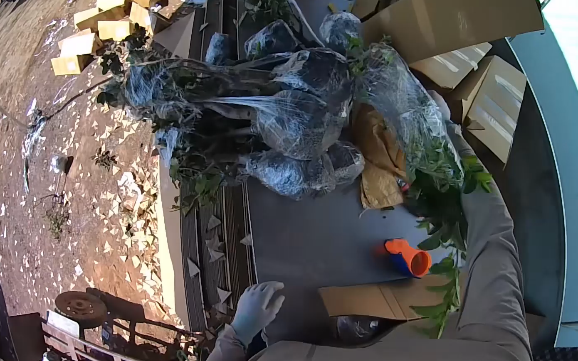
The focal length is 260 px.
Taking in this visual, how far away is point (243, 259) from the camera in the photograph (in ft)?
2.96

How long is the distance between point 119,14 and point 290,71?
2304 mm

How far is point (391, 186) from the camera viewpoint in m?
0.73

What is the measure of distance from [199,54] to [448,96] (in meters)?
1.13

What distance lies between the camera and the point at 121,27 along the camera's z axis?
160.2cm

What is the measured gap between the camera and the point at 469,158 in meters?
0.37

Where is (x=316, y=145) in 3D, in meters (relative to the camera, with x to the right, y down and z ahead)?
(0.052, -0.067, 0.480)

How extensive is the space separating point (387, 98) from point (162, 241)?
144.9 centimetres

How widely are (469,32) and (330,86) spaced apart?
0.39m

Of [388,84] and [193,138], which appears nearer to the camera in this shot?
[388,84]

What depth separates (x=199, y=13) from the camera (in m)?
1.19

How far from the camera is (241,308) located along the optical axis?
1.665 ft

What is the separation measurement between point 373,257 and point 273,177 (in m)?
0.39

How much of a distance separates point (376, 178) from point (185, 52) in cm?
114.4

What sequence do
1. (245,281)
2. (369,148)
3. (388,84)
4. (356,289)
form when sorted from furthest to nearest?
(245,281) > (369,148) > (356,289) > (388,84)

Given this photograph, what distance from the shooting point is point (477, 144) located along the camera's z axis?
2.202 ft

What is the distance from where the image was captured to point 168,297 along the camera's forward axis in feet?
4.31

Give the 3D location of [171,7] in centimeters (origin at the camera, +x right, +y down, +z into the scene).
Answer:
(-110.8, -161.4, 181.3)

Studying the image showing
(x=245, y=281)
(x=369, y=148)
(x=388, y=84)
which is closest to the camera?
(x=388, y=84)

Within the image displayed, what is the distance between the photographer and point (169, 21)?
170.2 cm

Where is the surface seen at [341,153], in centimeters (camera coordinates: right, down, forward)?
(13.5, -6.7, 64.2)

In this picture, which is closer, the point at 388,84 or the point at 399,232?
the point at 388,84

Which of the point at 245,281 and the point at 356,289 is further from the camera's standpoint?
the point at 245,281
